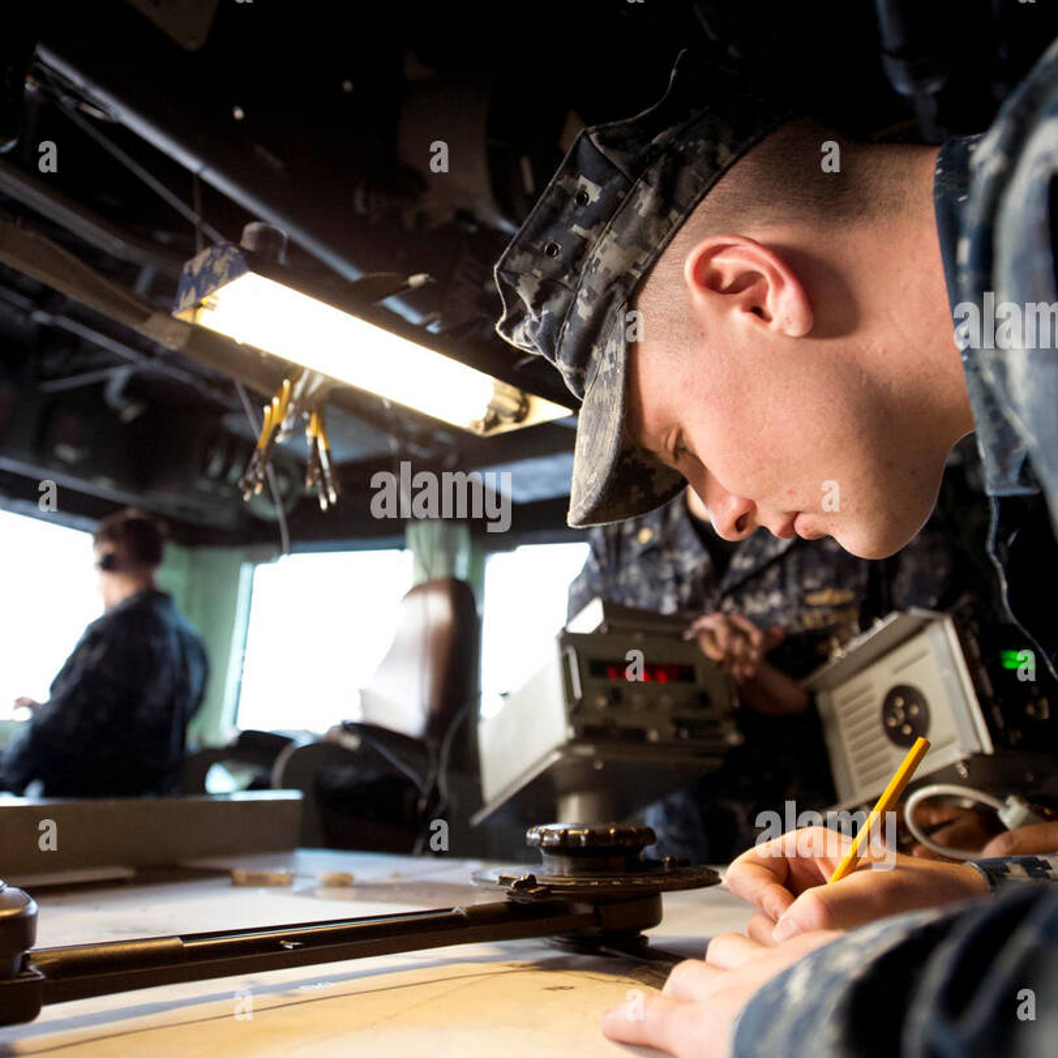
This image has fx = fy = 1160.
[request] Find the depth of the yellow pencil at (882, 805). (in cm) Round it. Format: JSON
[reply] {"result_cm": 63}
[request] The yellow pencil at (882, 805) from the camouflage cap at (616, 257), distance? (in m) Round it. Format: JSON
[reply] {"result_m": 0.33}
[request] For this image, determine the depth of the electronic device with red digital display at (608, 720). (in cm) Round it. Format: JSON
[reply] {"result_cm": 111}
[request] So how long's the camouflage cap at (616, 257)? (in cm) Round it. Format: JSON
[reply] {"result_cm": 28}
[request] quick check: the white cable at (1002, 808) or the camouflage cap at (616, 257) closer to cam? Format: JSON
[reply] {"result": "camouflage cap"}
